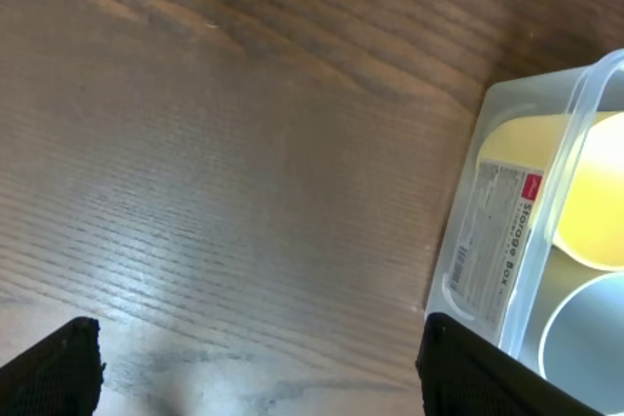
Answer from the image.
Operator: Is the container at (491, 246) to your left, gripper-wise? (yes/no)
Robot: No
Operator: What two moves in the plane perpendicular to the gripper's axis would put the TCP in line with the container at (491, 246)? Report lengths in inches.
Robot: 4.9 to the right; 2.6 down
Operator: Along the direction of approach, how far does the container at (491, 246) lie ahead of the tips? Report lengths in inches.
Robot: 5.1
